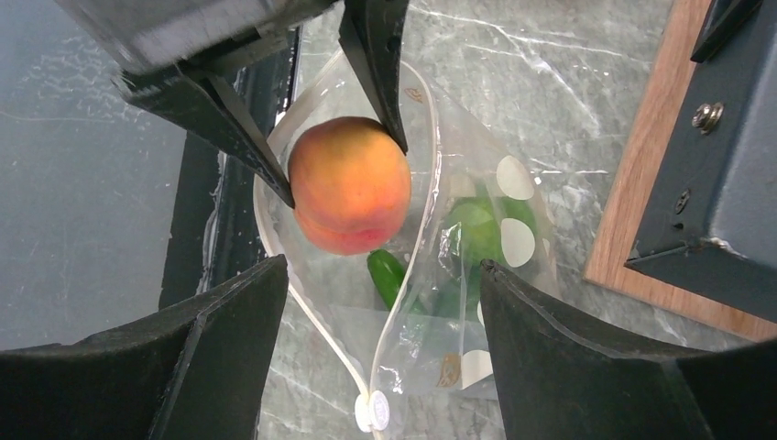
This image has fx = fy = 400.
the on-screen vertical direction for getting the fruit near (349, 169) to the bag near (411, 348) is down
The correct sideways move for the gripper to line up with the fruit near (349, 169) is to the left.
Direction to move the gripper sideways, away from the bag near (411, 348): left.
